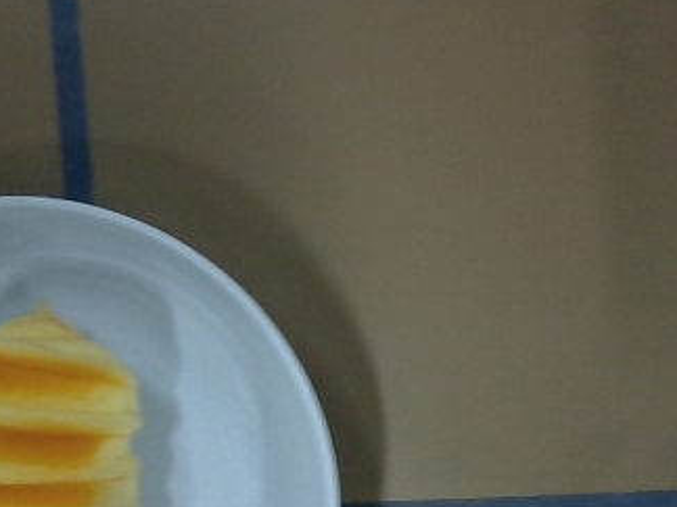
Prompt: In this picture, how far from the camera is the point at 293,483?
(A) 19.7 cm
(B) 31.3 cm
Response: B

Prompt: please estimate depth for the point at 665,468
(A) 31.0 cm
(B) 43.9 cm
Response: A

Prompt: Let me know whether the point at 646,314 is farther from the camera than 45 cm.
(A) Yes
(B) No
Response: B

